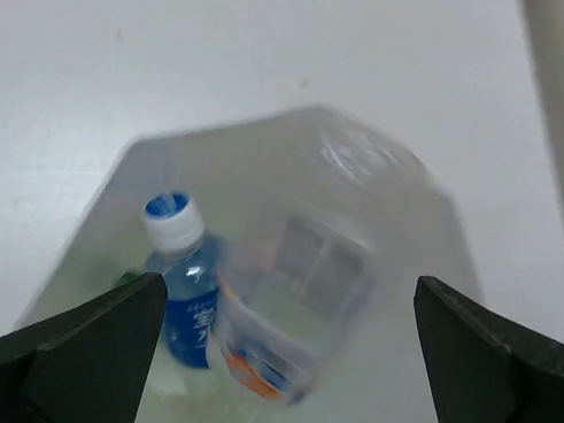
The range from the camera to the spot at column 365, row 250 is 0.535 m.
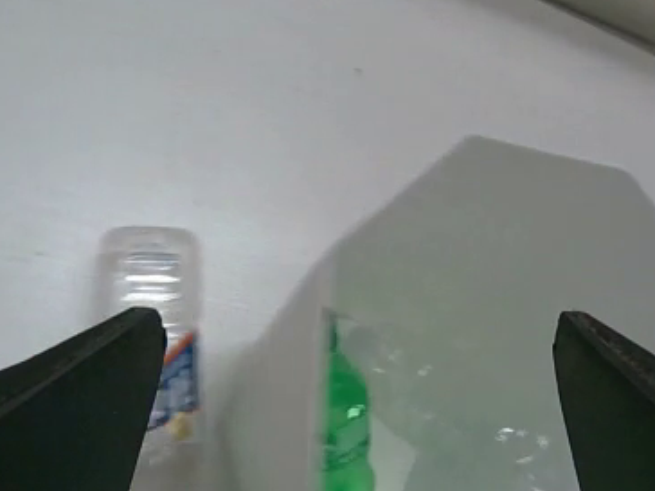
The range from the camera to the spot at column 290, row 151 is 0.577 m.
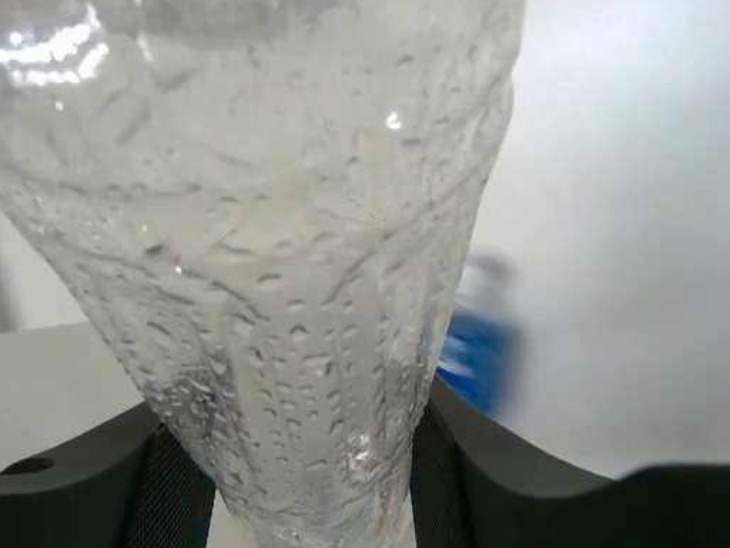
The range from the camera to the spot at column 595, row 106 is 0.365 m.
